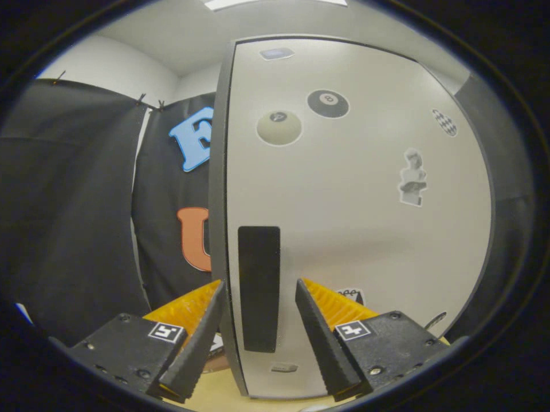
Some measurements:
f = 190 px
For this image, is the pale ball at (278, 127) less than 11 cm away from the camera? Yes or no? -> no
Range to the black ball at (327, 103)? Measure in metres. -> 0.18 m
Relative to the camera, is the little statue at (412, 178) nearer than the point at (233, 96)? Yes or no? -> yes
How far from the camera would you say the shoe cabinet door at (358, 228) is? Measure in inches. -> 7 in
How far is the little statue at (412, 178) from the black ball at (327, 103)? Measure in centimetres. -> 13 cm
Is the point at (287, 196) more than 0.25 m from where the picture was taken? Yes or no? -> no
